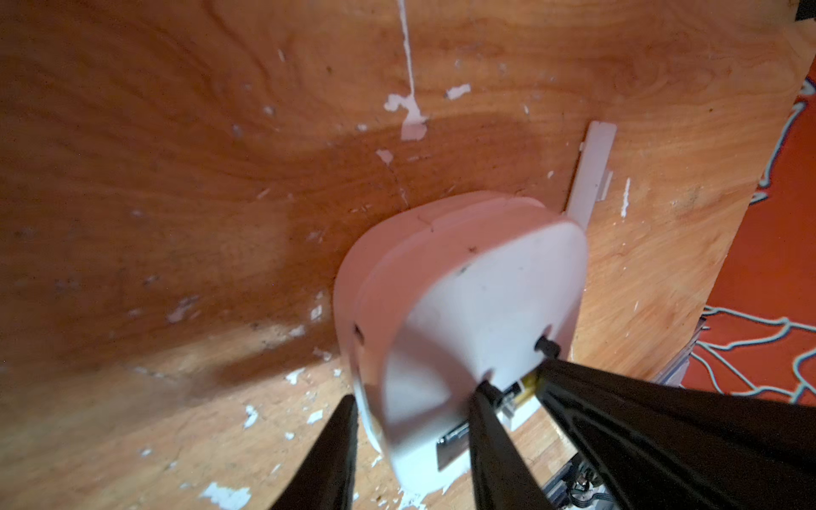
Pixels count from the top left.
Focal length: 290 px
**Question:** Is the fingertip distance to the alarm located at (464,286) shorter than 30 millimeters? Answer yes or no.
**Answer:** no

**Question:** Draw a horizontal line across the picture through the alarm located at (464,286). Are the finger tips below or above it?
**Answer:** below

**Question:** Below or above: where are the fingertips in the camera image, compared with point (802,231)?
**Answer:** below

